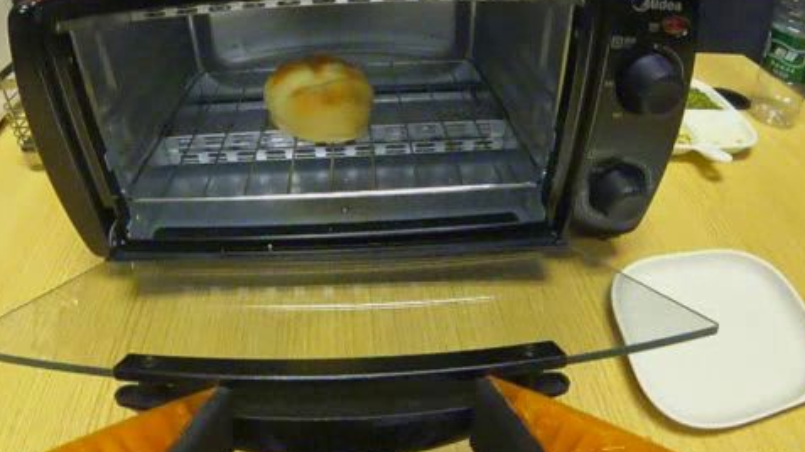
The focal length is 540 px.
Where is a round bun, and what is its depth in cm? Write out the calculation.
Location: (319, 95)
Endpoints: (265, 98), (372, 98)
Apparent size = 372 − 265 = 107 px
True size ≈ 6.5 cm
Depth = focal length × true size ÷ apparent size = 540 × 6.5 ÷ 107 = 32.8 cm
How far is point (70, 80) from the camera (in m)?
0.246
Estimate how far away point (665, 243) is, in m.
0.323
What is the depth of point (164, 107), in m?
0.384
